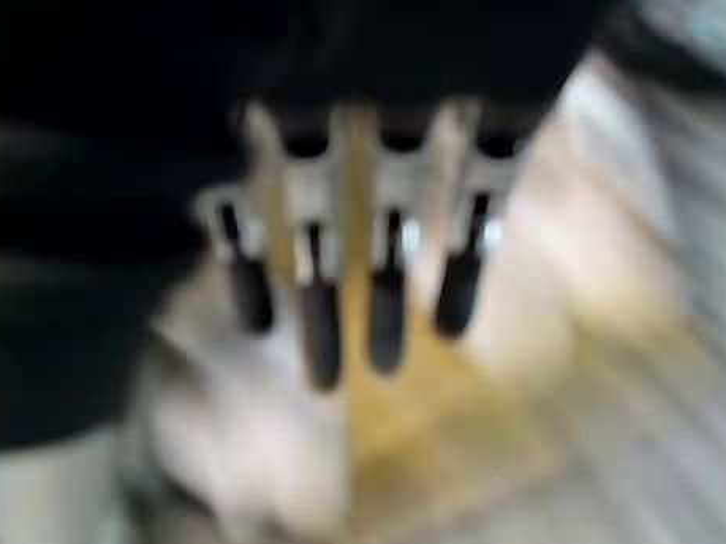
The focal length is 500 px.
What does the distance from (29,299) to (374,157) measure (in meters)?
0.09

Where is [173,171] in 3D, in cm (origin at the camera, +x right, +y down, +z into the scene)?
(-2.7, -1.4, 7.5)

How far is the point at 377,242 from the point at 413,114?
0.06 meters

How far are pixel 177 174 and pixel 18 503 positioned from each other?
0.14 m

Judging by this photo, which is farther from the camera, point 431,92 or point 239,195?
point 239,195

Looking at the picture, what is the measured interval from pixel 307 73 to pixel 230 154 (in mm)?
19

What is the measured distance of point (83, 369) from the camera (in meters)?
0.13

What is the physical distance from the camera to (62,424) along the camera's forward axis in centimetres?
14.2

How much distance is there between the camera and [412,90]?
0.295 ft

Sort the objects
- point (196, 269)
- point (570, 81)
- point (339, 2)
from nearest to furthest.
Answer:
point (339, 2) → point (570, 81) → point (196, 269)

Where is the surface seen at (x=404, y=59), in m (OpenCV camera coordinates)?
(0.007, -0.033, 0.084)

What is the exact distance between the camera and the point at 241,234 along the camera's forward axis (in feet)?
0.47

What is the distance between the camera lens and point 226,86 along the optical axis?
69 mm

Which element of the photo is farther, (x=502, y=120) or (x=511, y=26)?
(x=502, y=120)

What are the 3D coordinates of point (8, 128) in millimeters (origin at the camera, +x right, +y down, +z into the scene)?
(-45, -18, 66)

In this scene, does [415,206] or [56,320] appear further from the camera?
[415,206]

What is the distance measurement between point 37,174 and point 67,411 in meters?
0.08

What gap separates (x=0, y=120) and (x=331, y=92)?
1.83 inches

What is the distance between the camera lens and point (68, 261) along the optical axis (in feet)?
0.35

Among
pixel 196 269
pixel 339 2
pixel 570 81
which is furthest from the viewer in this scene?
pixel 196 269

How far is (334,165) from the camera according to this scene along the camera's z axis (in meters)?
0.14

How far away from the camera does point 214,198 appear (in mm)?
125

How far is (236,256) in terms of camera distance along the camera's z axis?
0.15 m
